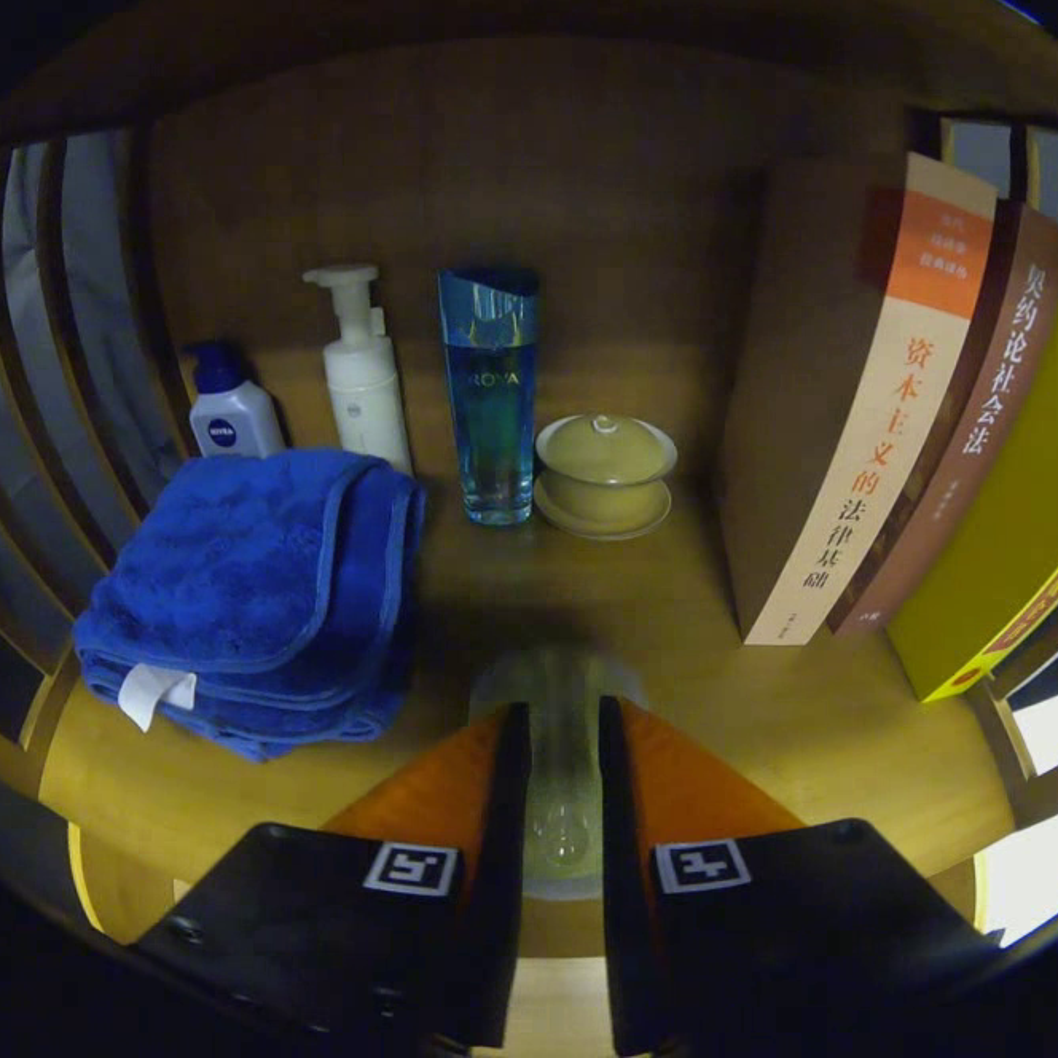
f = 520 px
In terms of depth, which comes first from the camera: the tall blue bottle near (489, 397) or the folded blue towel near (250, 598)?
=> The folded blue towel is the nearer one.
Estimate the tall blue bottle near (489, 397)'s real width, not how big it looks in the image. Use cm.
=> I'd estimate 4.7 cm.
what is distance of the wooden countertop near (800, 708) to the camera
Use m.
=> The depth is 0.226 m.
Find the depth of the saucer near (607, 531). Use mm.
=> About 317 mm from the camera.
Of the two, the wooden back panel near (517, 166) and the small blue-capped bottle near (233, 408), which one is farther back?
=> The small blue-capped bottle, by depth.
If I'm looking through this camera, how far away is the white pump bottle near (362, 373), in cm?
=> About 28.0 cm.
